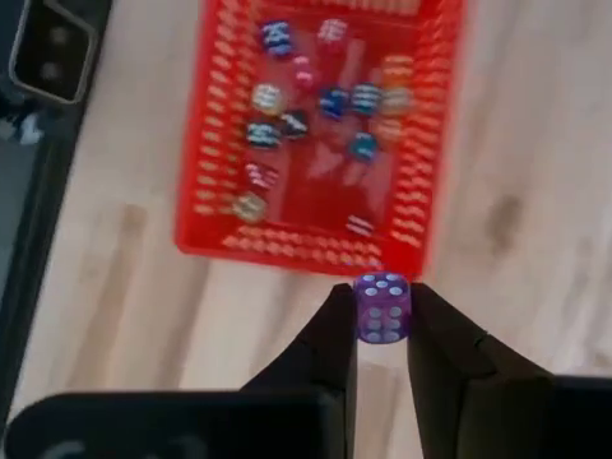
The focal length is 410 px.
### is the purple die at <383, 310> further away than 8 inches from cam
No.

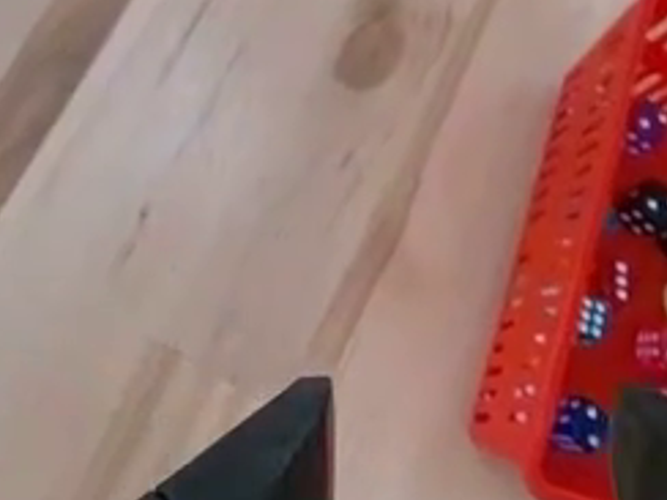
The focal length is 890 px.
### is the point at <206, 359> further away than 20 inches from cam
No.

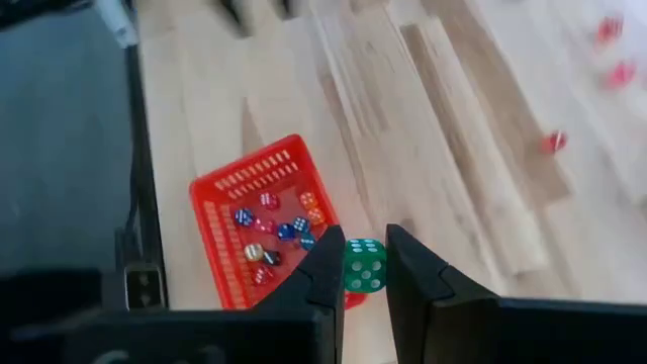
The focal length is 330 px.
### is the green die at <363, 265> further away than 2 inches from cam
Yes.

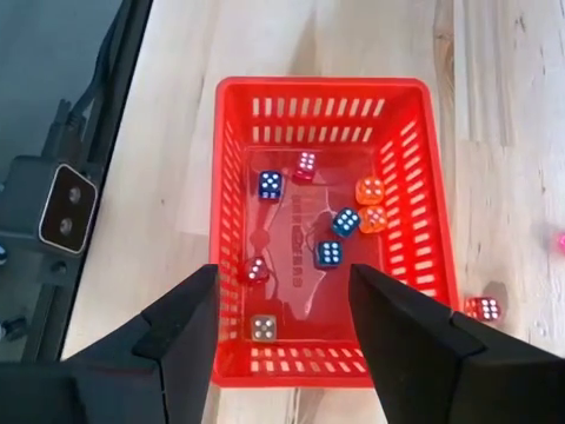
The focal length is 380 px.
### is the dice at <331, 252> further away than 5 inches from cam
Yes.

